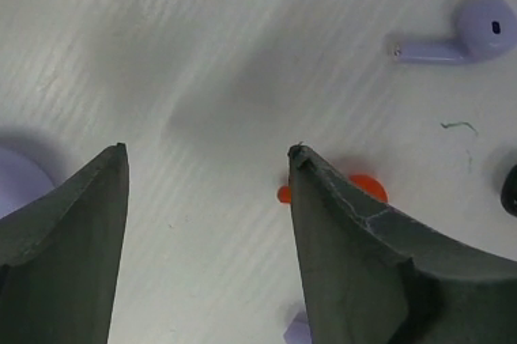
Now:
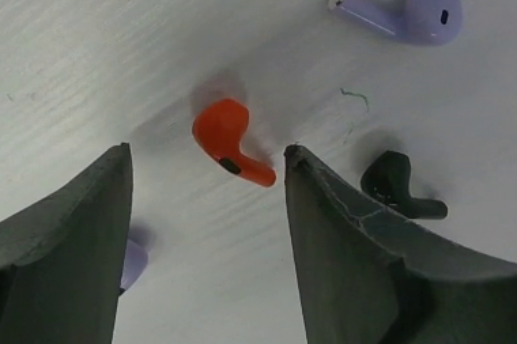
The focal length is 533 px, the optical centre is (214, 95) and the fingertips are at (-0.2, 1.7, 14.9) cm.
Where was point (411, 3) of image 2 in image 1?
[462, 27]
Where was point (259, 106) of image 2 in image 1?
[379, 167]
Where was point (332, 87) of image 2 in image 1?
[433, 125]
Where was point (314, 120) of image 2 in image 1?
[432, 159]
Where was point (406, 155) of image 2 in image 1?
out of view
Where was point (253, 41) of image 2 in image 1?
[344, 112]
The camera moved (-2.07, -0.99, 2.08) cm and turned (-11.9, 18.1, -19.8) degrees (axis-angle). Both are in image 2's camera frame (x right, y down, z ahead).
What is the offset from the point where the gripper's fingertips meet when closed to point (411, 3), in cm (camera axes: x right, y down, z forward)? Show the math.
In image 1: (462, 27)
Lens distortion: small
With the camera's turn undone = (462, 27) rotated by (11.9, -18.1, 19.8) degrees = (311, -20)
Shift in x = 311 - 411 = -100 px
Pixels from centre = 311 - 214 = 97 px
Depth = (focal length * move right - pixels from centre * move ahead) / shift = (533 * (-2.07) - 97 * 2.08) / (-100) = (-1103.31 - 201.76) / (-100) = -1305.07 / (-100) = 13.1 cm
Right of the camera = (x - centre x) * depth / focal length = (411 - 214) * 13.1 / 533 = 4.8 cm
Down from the camera = (y - centre y) * depth / focal length = (3 - 95) * 13.1 / 533 = -2.3 cm
From the fingertips = (right, down, depth) - fingertips = (4.8, -2.3, 13.1) - (-0.2, 1.7, 14.9) = (5.0, -4.0, -1.8) cm
If I closed now, would that point be between the fingertips? no
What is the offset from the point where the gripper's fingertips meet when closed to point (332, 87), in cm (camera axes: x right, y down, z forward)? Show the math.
In image 1: (433, 125)
Lens distortion: small
With the camera's turn undone = (433, 125) rotated by (11.9, -18.1, 19.8) degrees = (253, 57)
Shift in x = 253 - 332 = -79 px
Pixels from centre = 253 - 214 = 39 px
Depth = (focal length * move right - pixels from centre * move ahead) / shift = (533 * (-2.07) - 39 * 2.08) / (-79) = (-1103.31 - 81.12) / (-79) = -1184.43 / (-79) = 15.0 cm
Right of the camera = (x - centre x) * depth / focal length = (332 - 214) * 15.0 / 533 = 3.3 cm
Down from the camera = (y - centre y) * depth / focal length = (87 - 95) * 15.0 / 533 = -0.2 cm
From the fingertips = (right, down, depth) - fingertips = (3.3, -0.2, 15.0) - (-0.2, 1.7, 14.9) = (3.5, -1.9, 0.1) cm
If I closed now, would that point be between the fingertips? maybe
